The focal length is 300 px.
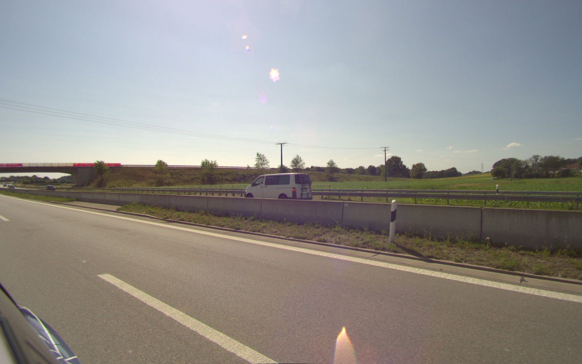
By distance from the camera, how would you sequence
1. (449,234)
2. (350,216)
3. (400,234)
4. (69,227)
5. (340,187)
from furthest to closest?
(340,187), (69,227), (350,216), (400,234), (449,234)

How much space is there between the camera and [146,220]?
12796mm

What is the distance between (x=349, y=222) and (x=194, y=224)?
6148 mm

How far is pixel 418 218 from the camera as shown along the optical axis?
7489mm

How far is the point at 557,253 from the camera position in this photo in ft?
18.2

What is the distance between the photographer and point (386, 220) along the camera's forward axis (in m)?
7.98

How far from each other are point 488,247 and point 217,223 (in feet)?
27.4

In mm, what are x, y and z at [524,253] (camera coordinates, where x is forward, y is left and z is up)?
(5724, -4514, -1327)

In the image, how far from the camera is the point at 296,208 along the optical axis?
10061 millimetres

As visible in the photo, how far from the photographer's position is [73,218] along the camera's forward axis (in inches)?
552

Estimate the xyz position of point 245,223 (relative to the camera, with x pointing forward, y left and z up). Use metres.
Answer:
(10.75, 1.46, -1.46)

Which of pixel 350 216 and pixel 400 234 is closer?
pixel 400 234

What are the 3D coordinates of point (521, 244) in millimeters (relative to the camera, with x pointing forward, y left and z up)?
(5996, -4659, -1230)

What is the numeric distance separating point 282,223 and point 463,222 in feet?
17.1

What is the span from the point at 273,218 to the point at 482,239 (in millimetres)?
6226

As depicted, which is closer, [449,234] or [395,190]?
[449,234]

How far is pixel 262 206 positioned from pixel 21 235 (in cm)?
737

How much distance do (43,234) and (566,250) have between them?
42.8 feet

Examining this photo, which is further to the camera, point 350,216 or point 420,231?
point 350,216

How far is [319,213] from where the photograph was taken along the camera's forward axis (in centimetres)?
943

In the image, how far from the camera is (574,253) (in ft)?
17.7

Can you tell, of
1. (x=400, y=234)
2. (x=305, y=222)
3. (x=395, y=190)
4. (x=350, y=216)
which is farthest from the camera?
(x=395, y=190)

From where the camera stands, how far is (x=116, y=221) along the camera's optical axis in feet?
41.1
